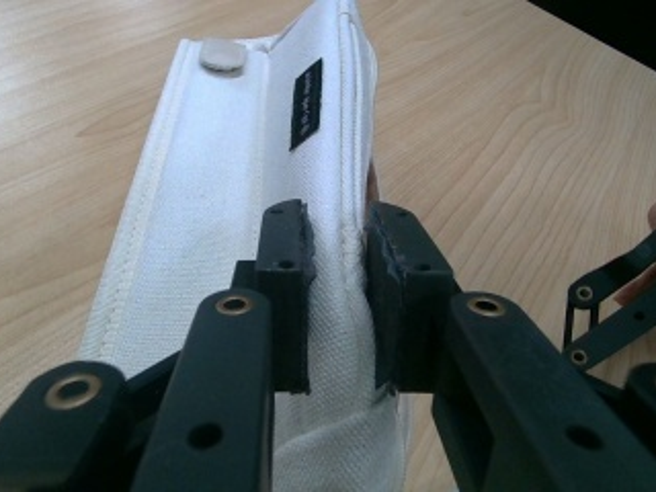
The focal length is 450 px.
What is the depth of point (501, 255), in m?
0.238
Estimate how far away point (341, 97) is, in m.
0.149
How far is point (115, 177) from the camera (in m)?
0.209
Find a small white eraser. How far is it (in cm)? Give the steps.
Position in the image: (224, 54)
Opposite edges: (199, 55), (244, 55)
Apparent size = 244 − 199 = 45 px
Physical size ≈ 2.5 cm
Distance = focal length × physical size ÷ apparent size = 450 × 2.5 ÷ 45 = 25.0 cm
